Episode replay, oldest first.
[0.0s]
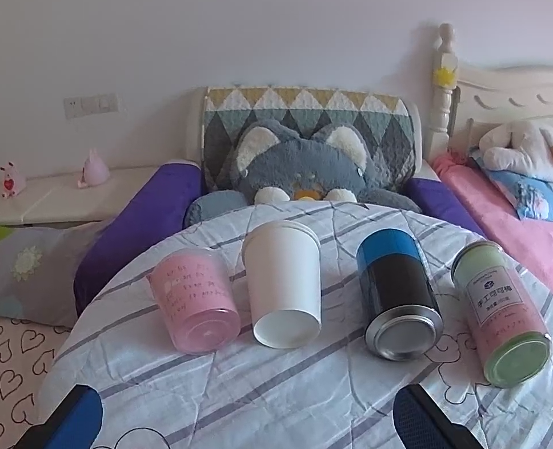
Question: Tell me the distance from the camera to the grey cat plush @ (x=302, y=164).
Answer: 0.934 m

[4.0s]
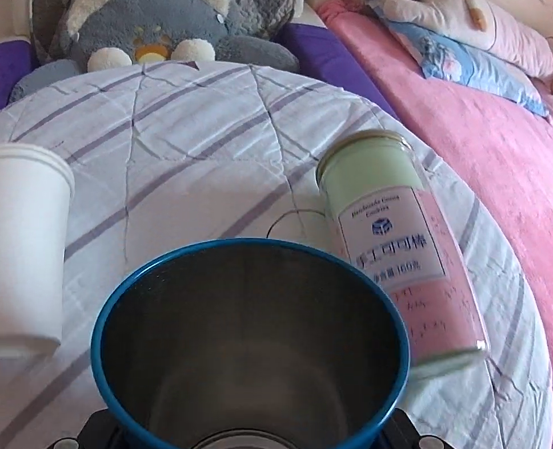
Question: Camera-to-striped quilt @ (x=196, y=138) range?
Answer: 0.250 m

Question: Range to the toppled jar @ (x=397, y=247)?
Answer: 0.150 m

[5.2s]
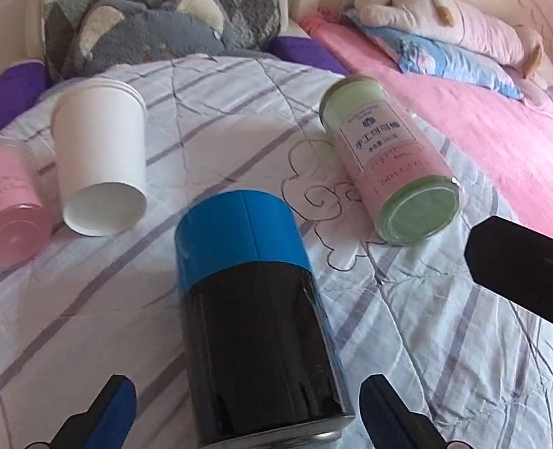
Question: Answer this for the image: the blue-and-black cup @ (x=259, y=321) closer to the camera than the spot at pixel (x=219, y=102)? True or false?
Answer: true

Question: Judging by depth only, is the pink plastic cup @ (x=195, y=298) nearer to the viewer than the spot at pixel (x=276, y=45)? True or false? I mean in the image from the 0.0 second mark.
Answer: true

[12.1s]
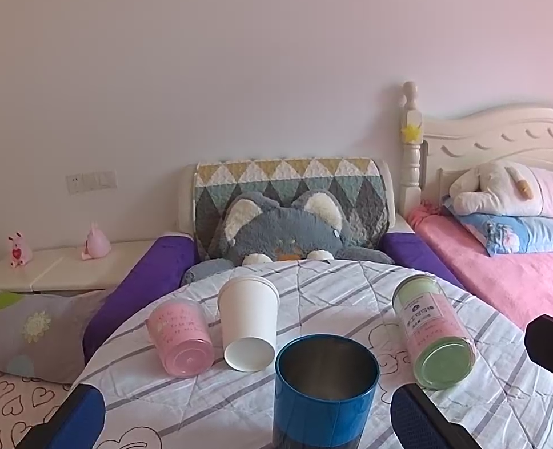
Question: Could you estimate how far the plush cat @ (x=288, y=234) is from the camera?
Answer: 1.039 m

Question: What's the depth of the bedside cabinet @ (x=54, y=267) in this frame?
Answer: 1.226 m

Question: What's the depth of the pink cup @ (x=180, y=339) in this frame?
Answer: 0.317 m

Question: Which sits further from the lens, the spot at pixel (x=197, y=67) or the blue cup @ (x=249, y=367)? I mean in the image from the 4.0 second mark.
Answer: the spot at pixel (x=197, y=67)

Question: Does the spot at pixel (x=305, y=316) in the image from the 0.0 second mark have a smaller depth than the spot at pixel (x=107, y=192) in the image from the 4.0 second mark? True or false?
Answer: false

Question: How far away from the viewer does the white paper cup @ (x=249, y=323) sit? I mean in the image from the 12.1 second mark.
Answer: 0.343 m

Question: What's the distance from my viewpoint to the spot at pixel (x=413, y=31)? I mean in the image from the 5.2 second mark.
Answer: 0.936 m

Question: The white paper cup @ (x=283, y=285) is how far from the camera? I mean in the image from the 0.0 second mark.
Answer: 0.264 m

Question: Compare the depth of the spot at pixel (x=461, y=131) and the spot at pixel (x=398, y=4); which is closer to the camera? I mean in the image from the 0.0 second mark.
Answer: the spot at pixel (x=398, y=4)

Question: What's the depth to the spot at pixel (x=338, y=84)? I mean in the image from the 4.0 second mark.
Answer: 0.624 m

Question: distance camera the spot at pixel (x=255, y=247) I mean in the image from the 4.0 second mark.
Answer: 0.099 m

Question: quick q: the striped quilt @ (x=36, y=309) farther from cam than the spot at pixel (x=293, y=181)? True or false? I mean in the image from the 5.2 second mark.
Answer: false

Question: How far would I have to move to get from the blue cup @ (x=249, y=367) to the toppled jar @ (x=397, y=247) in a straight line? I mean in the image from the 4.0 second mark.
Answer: 0.083 m

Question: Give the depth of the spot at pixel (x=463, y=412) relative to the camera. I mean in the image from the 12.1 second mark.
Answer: 0.259 m

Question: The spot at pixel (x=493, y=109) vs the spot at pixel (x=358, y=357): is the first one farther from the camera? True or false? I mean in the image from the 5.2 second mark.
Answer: true

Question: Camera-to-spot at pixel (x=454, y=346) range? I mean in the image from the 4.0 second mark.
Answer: 0.123 m

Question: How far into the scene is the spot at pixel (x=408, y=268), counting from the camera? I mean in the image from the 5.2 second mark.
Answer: 0.222 m

